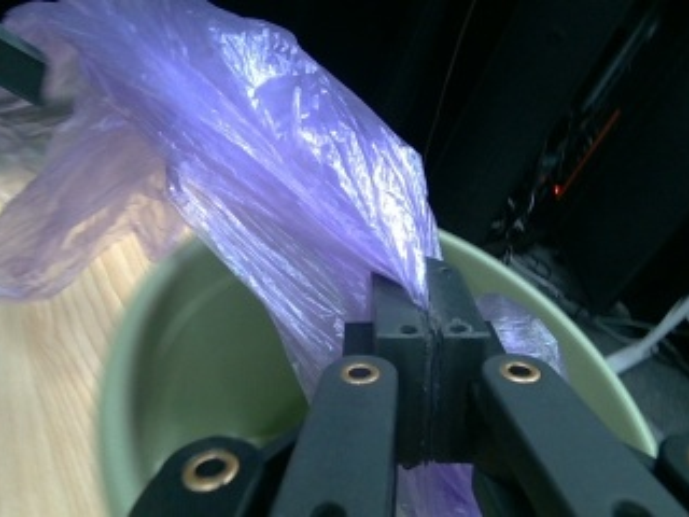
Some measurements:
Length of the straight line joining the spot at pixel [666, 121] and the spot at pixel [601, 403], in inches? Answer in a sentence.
The spot at pixel [601, 403] lies at a distance from the spot at pixel [666, 121] of about 67.8 in.
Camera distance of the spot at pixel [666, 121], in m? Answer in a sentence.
The depth of the spot at pixel [666, 121] is 1.525 m.
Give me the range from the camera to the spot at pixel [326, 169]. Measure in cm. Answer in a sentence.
The distance between the lens and the spot at pixel [326, 169] is 13.9 cm.
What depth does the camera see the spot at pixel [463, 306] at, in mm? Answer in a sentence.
The spot at pixel [463, 306] is at a depth of 89 mm.
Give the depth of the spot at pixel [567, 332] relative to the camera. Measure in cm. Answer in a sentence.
The depth of the spot at pixel [567, 332] is 23.4 cm.
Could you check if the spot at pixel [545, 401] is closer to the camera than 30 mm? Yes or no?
No.
